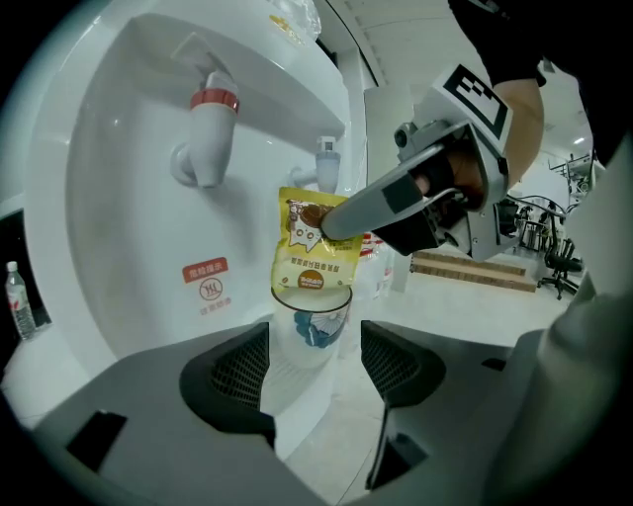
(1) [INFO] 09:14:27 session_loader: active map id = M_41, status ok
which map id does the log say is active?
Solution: M_41
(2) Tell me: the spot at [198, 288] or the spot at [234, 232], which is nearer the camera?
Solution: The spot at [198, 288].
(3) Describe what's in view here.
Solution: A fisheye view of a white basin with a white fixture inside, a yellow packet held by a handheld gripper over a cup, and a bright room with a desk chair in the background.
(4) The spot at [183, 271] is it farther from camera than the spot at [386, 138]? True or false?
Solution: False.
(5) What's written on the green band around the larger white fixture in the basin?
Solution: The band is red, not green.
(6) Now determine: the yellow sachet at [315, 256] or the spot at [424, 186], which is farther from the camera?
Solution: The yellow sachet at [315, 256].
